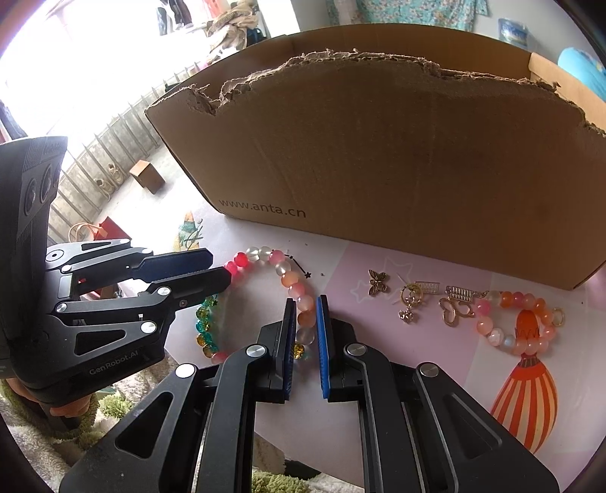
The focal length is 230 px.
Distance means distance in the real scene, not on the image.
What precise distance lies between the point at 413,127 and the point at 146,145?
8.293ft

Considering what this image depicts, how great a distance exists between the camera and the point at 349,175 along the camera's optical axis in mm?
125

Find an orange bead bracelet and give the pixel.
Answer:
(519, 322)

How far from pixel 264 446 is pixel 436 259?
18.1 cm

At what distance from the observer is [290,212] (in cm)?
18.4

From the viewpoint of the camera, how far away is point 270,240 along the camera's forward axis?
218 millimetres

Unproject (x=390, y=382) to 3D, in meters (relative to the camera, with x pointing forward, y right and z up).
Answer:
(0.065, 0.026, -0.043)

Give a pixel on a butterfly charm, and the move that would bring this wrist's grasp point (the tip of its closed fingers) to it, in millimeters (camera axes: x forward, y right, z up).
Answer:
(378,283), offset (35, 48, 13)

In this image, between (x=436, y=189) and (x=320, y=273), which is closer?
(x=436, y=189)

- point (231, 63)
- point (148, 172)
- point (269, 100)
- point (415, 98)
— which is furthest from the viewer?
point (148, 172)

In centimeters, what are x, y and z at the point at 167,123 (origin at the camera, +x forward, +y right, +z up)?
(13.1, -10.6, 9.4)

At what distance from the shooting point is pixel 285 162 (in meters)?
0.135

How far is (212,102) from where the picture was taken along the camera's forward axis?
0.107m

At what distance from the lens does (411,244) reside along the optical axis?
157 millimetres

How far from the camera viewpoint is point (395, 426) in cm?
4.8

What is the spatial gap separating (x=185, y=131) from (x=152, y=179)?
1519mm

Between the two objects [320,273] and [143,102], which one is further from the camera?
[143,102]

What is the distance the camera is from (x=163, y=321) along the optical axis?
102mm
